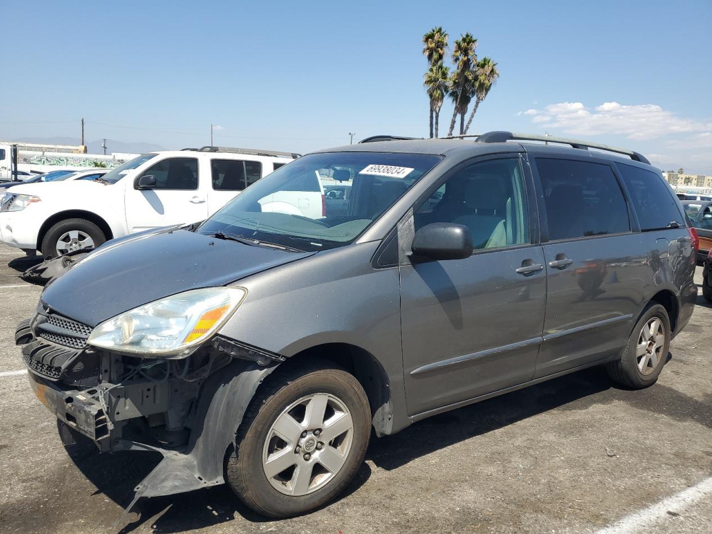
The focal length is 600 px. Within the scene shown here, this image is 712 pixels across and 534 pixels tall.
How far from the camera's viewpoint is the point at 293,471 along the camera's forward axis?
280cm

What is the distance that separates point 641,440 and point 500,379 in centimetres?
116

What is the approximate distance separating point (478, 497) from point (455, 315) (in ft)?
3.14

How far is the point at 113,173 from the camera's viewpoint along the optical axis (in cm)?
942

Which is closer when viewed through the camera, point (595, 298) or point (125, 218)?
point (595, 298)

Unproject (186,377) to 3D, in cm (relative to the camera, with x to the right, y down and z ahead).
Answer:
(-74, 48, 259)

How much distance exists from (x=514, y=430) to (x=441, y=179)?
1.82m

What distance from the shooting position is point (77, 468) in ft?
10.5

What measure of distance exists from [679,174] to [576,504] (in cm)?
7765

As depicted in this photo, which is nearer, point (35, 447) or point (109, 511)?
point (109, 511)

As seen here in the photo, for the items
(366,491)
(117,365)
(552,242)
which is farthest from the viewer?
(552,242)

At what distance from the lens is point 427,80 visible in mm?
35792

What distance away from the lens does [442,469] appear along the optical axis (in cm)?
341

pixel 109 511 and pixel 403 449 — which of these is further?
pixel 403 449

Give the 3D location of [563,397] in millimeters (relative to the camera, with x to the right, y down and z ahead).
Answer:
(1637, 1031, 4709)

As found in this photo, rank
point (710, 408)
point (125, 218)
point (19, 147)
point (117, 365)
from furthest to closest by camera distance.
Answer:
point (19, 147)
point (125, 218)
point (710, 408)
point (117, 365)

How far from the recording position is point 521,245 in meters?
3.67

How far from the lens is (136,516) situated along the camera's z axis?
110 inches

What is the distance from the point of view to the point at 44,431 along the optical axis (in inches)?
143

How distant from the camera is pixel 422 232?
308 cm

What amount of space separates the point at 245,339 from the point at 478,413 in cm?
232

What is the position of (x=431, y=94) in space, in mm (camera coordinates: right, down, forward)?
(4545, -10418, 36105)

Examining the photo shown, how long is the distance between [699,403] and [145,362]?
14.1 ft
